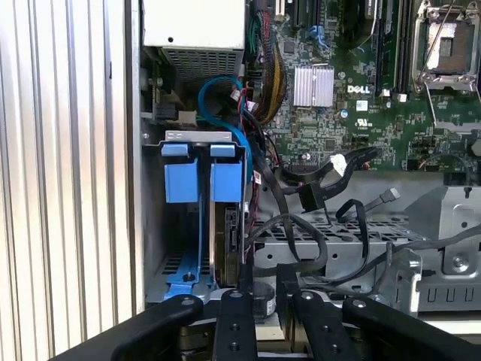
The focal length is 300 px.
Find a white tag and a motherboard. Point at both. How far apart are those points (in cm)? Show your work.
White tag: at (338, 159), depth ~ 33.8 cm
Motherboard: at (418, 116), depth ~ 34.3 cm
Gap across the image ~ 10.8 cm
Depth gap = 34.3 - 33.8 = 0.5 cm
Distance = sqrt(gap across the image**2 + depth gap**2) = sqrt(10.8**2 + 0.5**2) = 10.8 cm
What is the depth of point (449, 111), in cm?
34.5
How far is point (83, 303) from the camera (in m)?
0.363
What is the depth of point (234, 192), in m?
0.202
